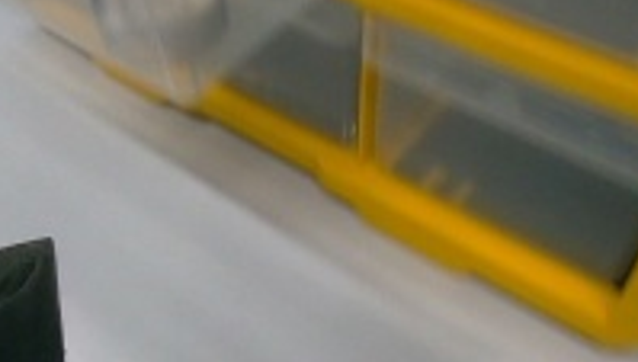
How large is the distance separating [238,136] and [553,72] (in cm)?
19.0

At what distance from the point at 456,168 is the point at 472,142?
0.02 meters

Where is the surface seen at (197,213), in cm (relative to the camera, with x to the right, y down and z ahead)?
(-6.0, 1.6, 33.7)

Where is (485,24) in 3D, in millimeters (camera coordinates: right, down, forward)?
(53, -50, 233)

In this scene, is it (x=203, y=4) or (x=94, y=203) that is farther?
(x=94, y=203)

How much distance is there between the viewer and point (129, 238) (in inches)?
12.87

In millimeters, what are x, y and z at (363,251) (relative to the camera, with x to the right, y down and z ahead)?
(20, 33, 319)

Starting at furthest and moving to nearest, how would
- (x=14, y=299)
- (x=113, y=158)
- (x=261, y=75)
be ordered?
1. (x=113, y=158)
2. (x=261, y=75)
3. (x=14, y=299)

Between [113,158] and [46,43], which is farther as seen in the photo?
[46,43]

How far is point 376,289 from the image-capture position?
0.998 ft

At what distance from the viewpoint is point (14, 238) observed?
32.8 cm

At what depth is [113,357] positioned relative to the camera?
0.28 meters

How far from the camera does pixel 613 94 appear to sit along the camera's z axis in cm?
21.2

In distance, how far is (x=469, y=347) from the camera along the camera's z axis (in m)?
0.28

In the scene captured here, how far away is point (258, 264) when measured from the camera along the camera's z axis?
1.032 ft

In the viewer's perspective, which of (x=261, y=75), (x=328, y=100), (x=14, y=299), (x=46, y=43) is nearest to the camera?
(x=14, y=299)

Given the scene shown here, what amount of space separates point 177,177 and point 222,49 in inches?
5.71

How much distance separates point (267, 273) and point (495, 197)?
0.10m

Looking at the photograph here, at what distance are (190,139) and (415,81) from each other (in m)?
0.16

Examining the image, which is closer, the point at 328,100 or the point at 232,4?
the point at 232,4

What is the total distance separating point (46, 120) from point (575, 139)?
0.28 metres

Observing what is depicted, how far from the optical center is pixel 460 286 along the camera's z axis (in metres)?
0.30

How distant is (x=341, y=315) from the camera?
0.29 meters
